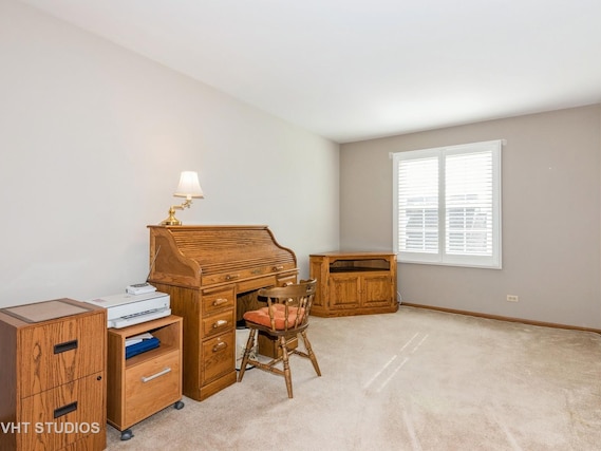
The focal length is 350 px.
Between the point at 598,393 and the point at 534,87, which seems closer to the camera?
the point at 598,393

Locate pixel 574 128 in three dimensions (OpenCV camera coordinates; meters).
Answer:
(3.29, -1.17, 4.31)

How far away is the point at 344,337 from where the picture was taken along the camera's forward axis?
12.9ft

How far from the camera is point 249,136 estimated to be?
13.4 feet

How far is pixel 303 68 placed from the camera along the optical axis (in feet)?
10.3

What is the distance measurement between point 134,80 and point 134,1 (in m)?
0.75

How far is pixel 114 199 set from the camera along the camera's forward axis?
2.69m

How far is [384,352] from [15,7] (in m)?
3.99

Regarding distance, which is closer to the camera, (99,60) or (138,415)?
(138,415)

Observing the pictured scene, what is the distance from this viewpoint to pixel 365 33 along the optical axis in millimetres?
2583

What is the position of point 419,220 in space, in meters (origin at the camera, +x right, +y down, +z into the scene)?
(1.80, -0.08, 5.33)

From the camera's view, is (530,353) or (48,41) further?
(530,353)

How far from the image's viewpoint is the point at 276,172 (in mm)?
4518

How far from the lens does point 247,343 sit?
292cm

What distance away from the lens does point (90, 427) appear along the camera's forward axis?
6.13ft

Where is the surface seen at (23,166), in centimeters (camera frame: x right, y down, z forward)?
(-179, -38, 218)

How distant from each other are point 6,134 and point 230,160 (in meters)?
2.02

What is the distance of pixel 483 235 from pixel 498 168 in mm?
907

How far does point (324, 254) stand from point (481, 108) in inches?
107

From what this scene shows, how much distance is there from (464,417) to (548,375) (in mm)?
1211

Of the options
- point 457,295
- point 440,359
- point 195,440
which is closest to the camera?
point 195,440

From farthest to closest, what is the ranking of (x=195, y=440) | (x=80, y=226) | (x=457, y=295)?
(x=457, y=295)
(x=80, y=226)
(x=195, y=440)

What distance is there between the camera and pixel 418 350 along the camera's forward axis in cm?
358
